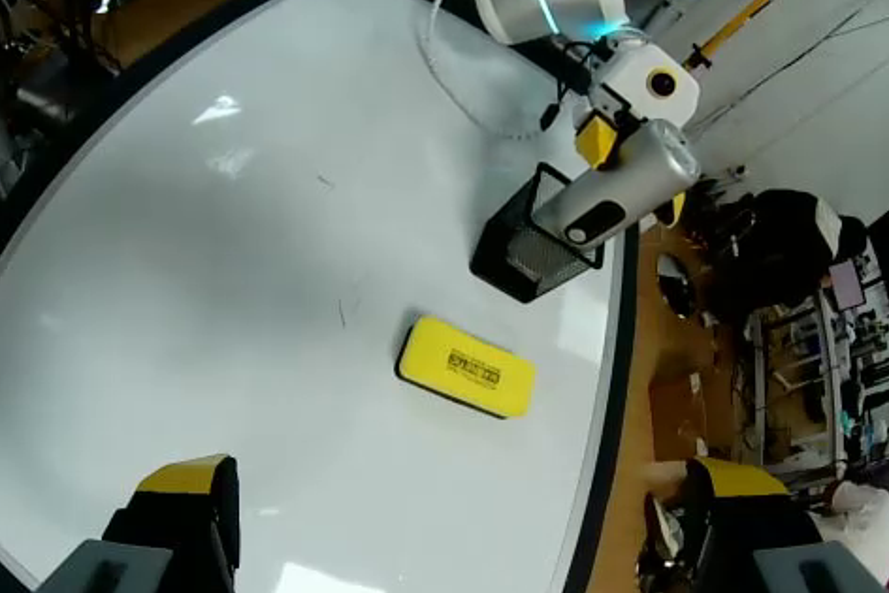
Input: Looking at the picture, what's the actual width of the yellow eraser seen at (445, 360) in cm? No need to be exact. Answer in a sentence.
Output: My estimate is 5 cm.
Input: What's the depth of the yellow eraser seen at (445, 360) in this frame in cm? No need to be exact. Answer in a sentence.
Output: The camera is 30 cm from the yellow eraser seen at (445, 360).
